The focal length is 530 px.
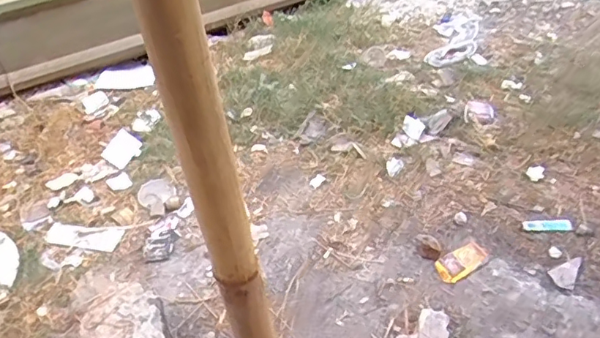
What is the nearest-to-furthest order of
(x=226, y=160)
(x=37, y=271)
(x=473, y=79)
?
1. (x=226, y=160)
2. (x=37, y=271)
3. (x=473, y=79)

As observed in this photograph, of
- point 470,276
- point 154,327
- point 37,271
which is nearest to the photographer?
point 154,327

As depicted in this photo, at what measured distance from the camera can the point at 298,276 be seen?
1.118m

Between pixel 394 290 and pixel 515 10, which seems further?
pixel 515 10

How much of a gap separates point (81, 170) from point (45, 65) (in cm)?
49.4

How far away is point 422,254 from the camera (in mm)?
1109

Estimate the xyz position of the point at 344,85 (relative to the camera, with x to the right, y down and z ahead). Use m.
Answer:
(0.134, -0.254, 1.617)

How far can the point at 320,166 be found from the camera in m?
1.378

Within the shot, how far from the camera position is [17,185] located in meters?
1.438

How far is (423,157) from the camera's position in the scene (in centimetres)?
133.9

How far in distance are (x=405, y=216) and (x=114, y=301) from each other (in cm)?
64.4

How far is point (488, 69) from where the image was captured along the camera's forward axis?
1579mm

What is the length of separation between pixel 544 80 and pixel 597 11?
0.379 meters

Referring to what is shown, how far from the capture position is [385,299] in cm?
104.3

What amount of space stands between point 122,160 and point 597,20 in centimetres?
150.6

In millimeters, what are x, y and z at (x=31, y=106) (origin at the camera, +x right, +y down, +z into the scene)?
(-856, -200, 1700)

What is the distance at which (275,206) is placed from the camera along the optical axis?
50.86 inches

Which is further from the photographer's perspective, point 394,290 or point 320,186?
point 320,186

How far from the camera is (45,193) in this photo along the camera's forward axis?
1405 millimetres

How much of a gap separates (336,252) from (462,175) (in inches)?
14.95

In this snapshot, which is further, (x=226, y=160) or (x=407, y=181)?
(x=407, y=181)

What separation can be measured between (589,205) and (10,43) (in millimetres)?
1695

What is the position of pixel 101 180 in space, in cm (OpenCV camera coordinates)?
(-53.6, 3.1, 143.6)
